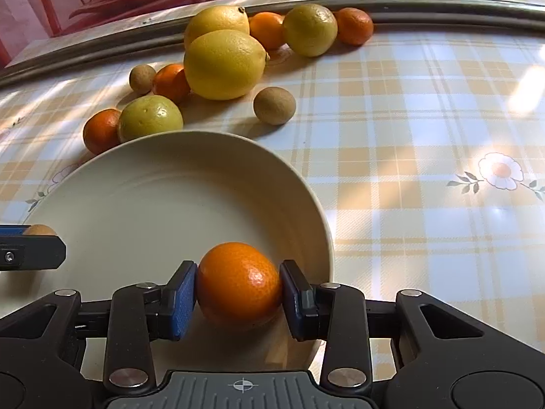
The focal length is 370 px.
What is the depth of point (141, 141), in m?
0.238
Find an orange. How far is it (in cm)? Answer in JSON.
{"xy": [237, 286], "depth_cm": 12.1}
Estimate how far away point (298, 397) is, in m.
0.054
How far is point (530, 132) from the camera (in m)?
0.195
